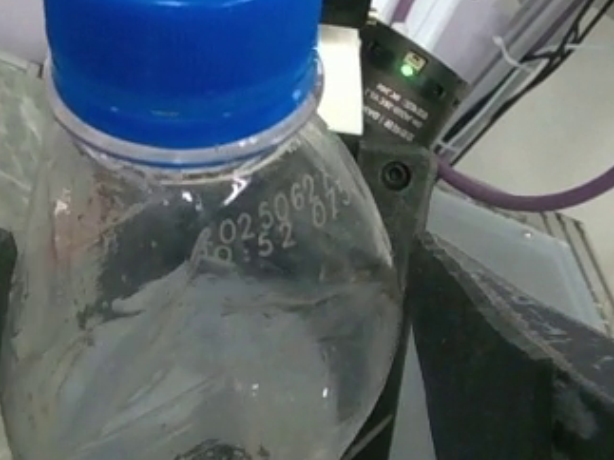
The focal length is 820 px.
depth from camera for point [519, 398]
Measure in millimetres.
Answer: 93 mm
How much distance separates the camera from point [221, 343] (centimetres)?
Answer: 12.4 cm
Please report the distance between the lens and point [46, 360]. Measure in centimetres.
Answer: 12.7 cm
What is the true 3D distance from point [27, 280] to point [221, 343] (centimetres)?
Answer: 3.3 cm
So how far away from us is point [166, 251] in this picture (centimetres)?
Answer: 11.6 cm
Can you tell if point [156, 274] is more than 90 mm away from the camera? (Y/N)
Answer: Y
